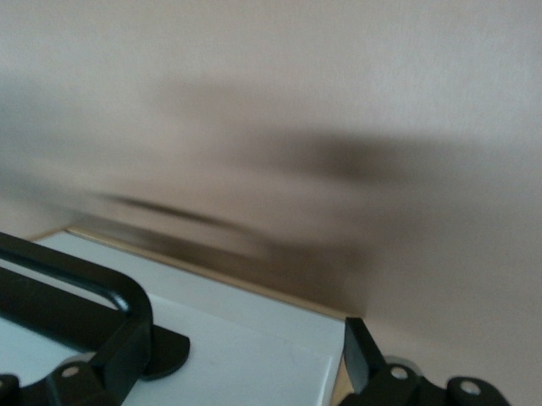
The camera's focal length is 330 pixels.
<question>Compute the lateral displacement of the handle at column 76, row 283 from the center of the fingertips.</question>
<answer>Roughly 9.3 cm to the left.</answer>
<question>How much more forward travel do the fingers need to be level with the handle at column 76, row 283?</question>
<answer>1.1 cm forward.</answer>
